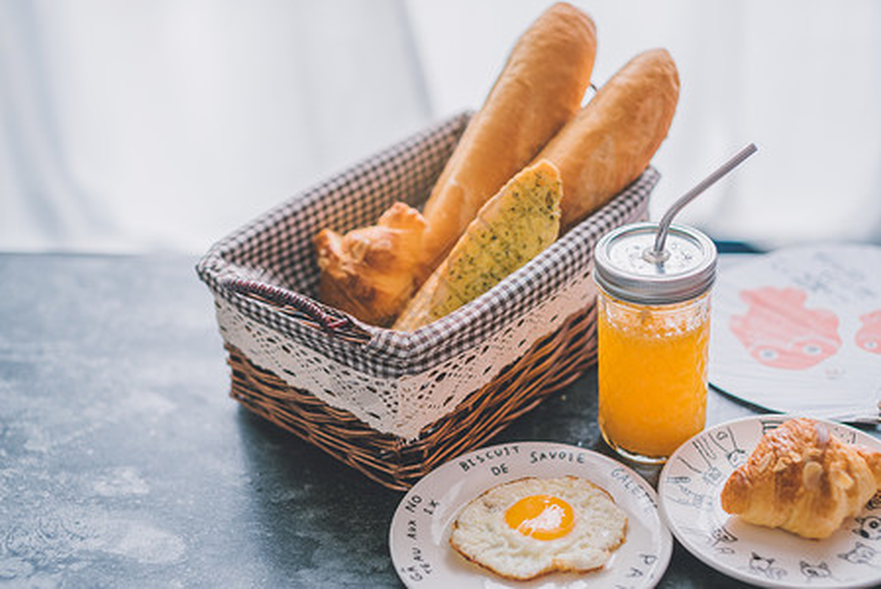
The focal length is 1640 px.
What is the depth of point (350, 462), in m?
1.03
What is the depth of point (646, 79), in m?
1.07
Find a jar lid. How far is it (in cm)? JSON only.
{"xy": [652, 271], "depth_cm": 93.6}
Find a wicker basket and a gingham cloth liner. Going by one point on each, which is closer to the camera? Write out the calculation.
Wicker basket: pixel (397, 370), depth: about 94.1 cm
Gingham cloth liner: pixel (362, 205), depth: about 115.6 cm
Comparison: 94.1 < 115.6
Closer to the camera: wicker basket
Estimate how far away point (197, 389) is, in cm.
114.0
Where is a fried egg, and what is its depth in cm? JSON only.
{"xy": [540, 527], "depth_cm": 93.7}
